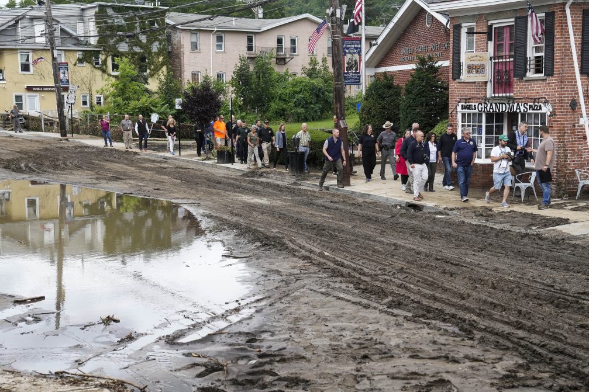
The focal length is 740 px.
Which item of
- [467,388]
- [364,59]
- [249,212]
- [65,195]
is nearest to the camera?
[467,388]

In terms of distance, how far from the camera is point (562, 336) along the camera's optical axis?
8278mm

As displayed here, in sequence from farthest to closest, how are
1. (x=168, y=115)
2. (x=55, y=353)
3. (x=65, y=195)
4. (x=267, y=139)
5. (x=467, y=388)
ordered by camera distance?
1. (x=168, y=115)
2. (x=267, y=139)
3. (x=65, y=195)
4. (x=55, y=353)
5. (x=467, y=388)

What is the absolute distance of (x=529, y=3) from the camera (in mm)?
19374

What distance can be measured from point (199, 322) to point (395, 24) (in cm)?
2317

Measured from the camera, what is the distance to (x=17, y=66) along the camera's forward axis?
5648cm

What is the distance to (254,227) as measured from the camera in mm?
15694

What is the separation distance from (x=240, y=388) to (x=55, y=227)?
34.4 feet

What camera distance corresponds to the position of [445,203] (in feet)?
60.9

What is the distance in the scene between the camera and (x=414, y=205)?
60.3 feet

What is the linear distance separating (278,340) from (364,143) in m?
15.0

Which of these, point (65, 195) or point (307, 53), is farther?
point (307, 53)

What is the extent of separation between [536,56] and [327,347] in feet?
47.8

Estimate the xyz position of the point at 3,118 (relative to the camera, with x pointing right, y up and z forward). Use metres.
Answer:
(-20.28, 5.39, 50.68)

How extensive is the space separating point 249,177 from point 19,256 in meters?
12.4

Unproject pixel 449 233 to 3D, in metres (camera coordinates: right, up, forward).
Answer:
(3.06, -0.74, 14.68)

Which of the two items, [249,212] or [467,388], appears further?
[249,212]

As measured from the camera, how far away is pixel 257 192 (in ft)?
69.4

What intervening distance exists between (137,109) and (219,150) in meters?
18.9

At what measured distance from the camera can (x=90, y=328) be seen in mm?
9101

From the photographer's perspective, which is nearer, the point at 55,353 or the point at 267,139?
the point at 55,353

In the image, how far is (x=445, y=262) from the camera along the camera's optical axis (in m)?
12.1

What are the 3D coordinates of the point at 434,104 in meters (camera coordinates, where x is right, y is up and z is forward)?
(5.16, 3.36, 27.38)
